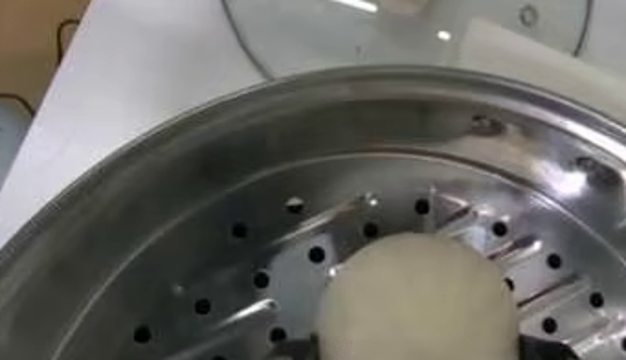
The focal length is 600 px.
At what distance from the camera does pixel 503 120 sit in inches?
8.21

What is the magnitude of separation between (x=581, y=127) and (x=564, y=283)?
0.083 m

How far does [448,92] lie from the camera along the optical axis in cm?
19.9

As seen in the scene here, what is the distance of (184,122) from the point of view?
190mm

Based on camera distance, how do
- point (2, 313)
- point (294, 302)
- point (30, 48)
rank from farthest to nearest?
1. point (30, 48)
2. point (294, 302)
3. point (2, 313)

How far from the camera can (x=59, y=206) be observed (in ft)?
0.602

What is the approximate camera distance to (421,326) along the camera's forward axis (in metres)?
0.214

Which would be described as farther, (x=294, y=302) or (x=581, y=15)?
(x=581, y=15)

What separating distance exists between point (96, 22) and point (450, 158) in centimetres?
30.5

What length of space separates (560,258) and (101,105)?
1.048ft

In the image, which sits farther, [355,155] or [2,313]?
[355,155]

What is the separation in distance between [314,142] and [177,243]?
0.070 metres

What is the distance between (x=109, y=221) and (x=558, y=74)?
16.8 cm

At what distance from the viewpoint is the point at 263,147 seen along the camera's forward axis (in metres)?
0.228

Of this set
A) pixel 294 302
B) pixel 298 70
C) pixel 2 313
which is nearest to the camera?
pixel 2 313

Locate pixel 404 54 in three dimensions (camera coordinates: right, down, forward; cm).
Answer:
(6.8, -9.1, 43.6)

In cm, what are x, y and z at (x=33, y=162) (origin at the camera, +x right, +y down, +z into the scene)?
(-18.1, -1.1, 42.1)

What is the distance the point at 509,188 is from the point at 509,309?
0.182ft

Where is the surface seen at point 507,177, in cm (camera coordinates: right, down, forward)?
(8.2, -0.1, 24.6)

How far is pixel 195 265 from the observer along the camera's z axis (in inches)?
9.89

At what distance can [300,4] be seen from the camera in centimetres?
44.8

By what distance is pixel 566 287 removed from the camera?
247 millimetres

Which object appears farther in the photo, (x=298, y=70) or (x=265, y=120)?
(x=298, y=70)
